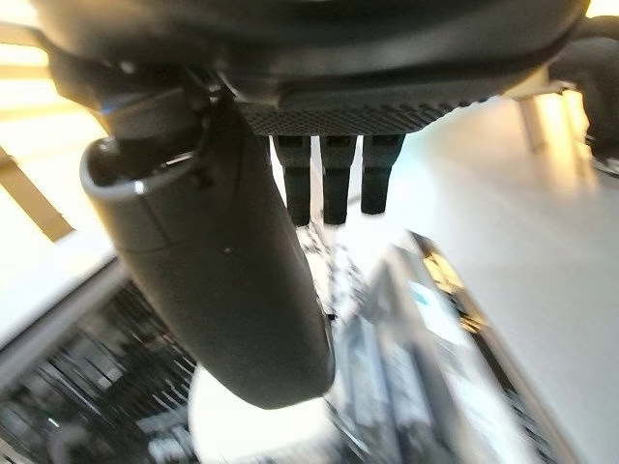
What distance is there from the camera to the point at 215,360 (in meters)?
0.079

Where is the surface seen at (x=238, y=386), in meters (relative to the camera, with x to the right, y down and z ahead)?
(-0.020, 0.043, 0.087)

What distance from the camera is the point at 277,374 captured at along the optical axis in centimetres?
8.8

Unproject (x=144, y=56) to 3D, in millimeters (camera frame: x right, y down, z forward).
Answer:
(-24, -28, 44)

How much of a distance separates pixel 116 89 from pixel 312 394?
0.100 metres

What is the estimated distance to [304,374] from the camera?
0.304 ft

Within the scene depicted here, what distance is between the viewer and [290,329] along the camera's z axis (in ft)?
0.265

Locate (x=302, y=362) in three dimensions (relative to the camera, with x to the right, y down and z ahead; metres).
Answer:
(-0.001, 0.037, 0.089)

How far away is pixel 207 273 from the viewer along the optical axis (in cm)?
6.1

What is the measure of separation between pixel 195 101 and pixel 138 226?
2.6 centimetres

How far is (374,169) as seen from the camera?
5.11 inches

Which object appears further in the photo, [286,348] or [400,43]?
[286,348]

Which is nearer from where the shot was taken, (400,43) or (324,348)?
(400,43)

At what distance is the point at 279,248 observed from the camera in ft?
0.227

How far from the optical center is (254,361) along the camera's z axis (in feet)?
0.268

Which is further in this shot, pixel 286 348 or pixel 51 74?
pixel 286 348

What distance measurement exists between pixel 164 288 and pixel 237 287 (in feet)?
0.051

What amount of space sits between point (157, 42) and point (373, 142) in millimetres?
86

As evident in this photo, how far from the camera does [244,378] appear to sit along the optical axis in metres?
0.085

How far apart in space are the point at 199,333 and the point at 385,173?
0.334ft

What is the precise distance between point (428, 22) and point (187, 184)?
0.046 m
